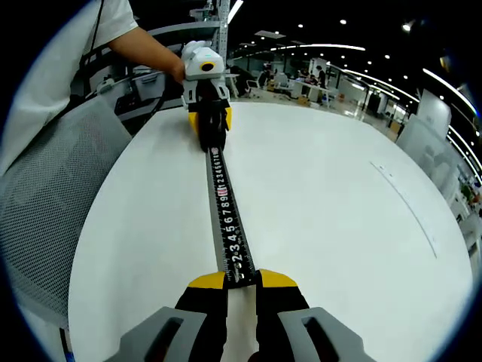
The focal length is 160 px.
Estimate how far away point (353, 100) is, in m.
3.726
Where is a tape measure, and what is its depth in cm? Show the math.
Pixel: (221, 201)
Edge pixels: (212, 221), (238, 213)
Span in pixels = √((238 − 212)² + (221 − 213)²) = 27 px
True span ≈ 3.0 cm
Distance = focal length × true span / span in pixels = 160 × 3.0 / 27 = 17.8 cm
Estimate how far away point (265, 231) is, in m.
0.166
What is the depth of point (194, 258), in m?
0.139
